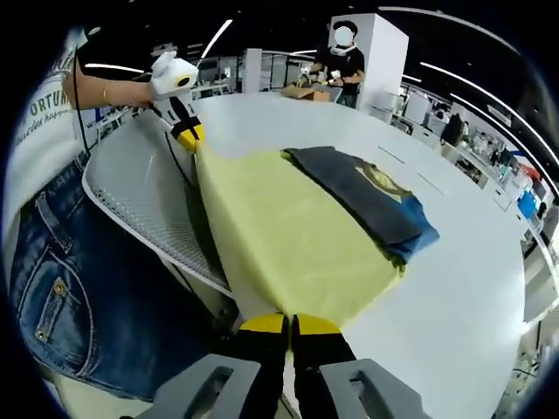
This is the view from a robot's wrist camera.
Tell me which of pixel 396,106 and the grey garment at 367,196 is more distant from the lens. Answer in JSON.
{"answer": "pixel 396,106"}
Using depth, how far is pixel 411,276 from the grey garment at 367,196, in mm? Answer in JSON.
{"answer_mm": 161}
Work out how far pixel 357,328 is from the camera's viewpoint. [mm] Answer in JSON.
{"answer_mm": 157}
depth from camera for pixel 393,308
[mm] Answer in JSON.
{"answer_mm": 172}
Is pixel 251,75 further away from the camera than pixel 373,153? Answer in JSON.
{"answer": true}
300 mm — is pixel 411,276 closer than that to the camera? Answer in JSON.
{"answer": true}
